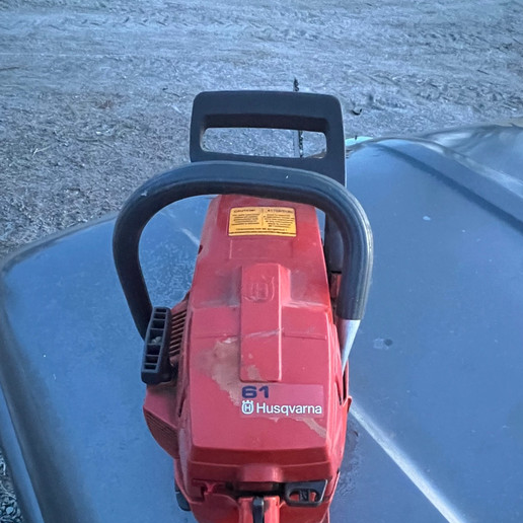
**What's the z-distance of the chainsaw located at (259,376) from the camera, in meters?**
0.636m

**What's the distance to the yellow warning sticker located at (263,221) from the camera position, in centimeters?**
75.8cm

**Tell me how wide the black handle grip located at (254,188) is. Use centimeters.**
19.9cm

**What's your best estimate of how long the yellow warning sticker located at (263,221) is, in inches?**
2.3in

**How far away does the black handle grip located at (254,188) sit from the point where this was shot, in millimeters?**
681mm

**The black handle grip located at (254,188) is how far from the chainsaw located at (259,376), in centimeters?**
15.6cm

